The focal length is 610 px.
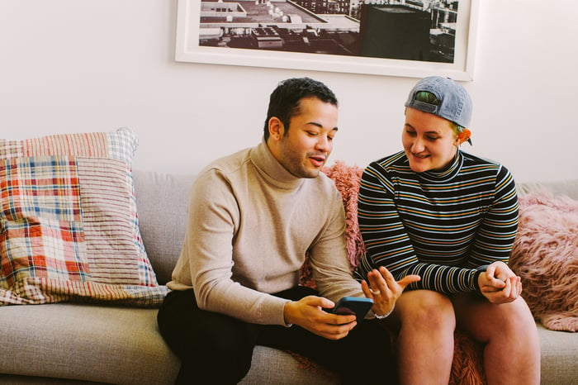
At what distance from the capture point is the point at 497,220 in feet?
5.33

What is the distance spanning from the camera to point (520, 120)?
2.48 meters

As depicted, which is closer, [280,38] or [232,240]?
[232,240]

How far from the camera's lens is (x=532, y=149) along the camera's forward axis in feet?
8.20

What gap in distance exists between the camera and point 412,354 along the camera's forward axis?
57.6 inches

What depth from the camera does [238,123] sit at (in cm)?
237

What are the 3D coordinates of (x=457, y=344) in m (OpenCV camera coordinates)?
(0.43, 0.39, 1.57)

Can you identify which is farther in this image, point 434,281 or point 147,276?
point 147,276

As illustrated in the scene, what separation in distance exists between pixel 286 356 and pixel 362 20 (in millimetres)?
1384

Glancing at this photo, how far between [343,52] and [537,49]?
0.79 meters

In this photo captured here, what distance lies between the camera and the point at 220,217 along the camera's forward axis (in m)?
1.52

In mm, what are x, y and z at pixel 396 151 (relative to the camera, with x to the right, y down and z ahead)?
(426, -161, 2422)

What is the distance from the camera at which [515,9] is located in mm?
2428

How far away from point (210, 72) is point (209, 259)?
3.51ft

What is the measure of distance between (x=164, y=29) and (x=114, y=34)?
0.19 m

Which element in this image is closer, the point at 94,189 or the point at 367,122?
the point at 94,189

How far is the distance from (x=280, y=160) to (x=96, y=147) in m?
0.70

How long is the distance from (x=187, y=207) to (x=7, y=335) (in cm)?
74

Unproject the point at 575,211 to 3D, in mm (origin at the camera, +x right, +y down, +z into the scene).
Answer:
(920, 62, 1972)

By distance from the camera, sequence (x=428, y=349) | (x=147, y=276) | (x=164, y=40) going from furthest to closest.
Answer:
(x=164, y=40)
(x=147, y=276)
(x=428, y=349)

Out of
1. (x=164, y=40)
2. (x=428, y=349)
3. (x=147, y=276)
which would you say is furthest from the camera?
(x=164, y=40)

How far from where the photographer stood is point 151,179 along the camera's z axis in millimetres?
2117

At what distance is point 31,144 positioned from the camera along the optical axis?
76.4 inches
